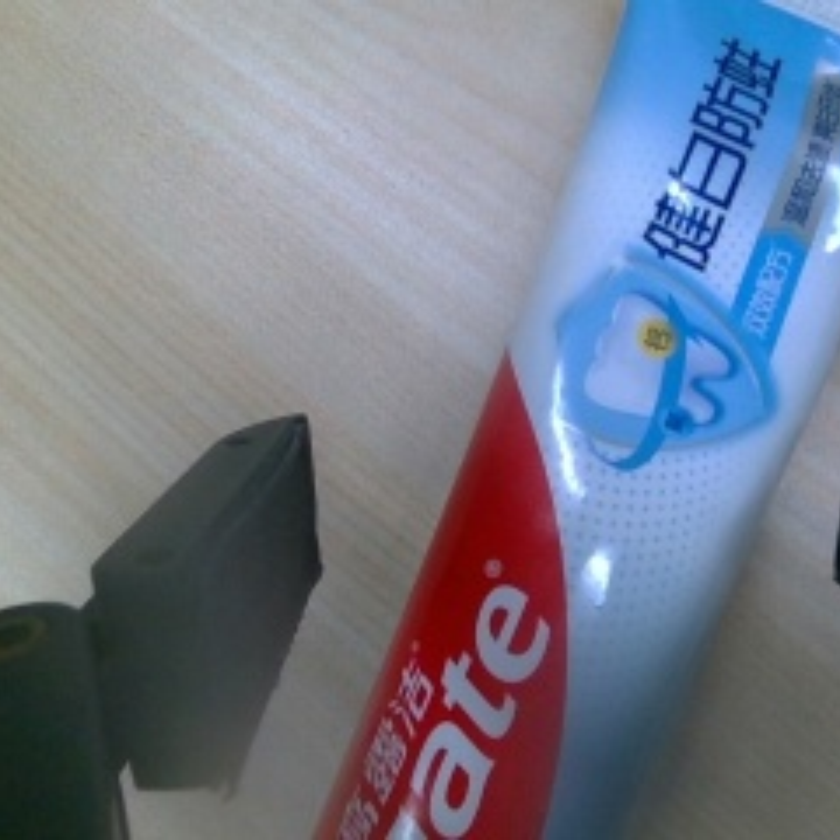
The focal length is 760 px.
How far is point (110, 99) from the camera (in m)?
0.133
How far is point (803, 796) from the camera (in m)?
0.125
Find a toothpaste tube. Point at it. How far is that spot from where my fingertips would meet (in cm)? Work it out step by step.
Where the fingertips would meet: at (569, 463), depth ≈ 11.2 cm
Toothpaste tube: at (775, 103), depth ≈ 11.6 cm
Ahead = object depth - fingertip depth = 11.6 - 11.2 = 0.4 cm
Right of the fingertips ≈ 3.2 cm
Down from the fingertips ≈ -5.5 cm
Straight-line distance = √(ahead² + right² + down²) = √(0.4² + 3.2² + (-5.5)²) = 6.4 cm
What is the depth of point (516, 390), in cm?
10.5
